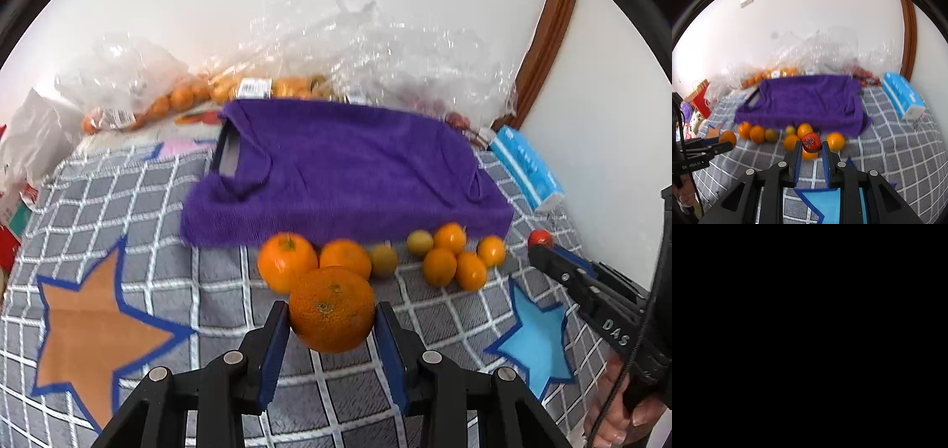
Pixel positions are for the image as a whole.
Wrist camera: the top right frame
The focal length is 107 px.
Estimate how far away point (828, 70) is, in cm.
36.6
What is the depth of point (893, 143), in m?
0.155
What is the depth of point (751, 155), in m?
0.178
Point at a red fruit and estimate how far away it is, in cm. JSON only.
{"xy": [811, 142], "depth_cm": 11.0}
